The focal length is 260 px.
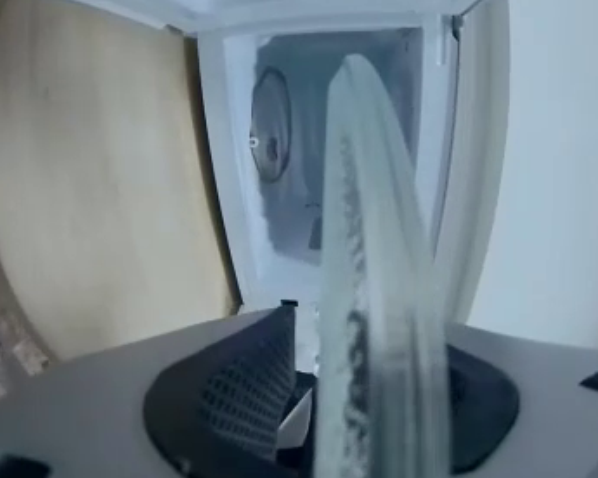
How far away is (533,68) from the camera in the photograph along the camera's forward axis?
569mm

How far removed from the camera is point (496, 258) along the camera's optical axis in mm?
938

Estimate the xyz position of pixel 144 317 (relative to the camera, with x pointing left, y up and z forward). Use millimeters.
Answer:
(133, -72, 217)

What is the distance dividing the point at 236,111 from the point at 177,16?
11.3 cm

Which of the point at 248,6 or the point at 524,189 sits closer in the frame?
the point at 248,6

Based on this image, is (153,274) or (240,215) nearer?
(153,274)

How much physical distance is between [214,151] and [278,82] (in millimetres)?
196

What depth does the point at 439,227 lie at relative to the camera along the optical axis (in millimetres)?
252

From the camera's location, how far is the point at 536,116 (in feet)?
2.119

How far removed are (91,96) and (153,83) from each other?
6.4cm

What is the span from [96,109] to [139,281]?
13.7 centimetres

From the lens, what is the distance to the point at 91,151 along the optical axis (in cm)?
14.2

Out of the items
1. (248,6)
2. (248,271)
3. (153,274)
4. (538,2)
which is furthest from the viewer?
(538,2)

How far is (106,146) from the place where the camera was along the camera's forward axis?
15.4cm

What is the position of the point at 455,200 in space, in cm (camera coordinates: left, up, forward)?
(-15.7, 3.5, 23.5)

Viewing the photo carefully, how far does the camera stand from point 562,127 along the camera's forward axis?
2.081 feet

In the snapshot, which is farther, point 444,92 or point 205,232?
point 205,232

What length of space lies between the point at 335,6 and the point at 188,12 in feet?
0.357

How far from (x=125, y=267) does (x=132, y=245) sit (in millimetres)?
18

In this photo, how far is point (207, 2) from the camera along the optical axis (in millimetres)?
132

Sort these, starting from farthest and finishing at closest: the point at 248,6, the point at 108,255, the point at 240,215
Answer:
the point at 240,215, the point at 108,255, the point at 248,6

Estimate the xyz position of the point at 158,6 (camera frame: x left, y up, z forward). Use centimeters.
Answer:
(9.8, 14.5, 11.8)

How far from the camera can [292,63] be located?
0.382 meters
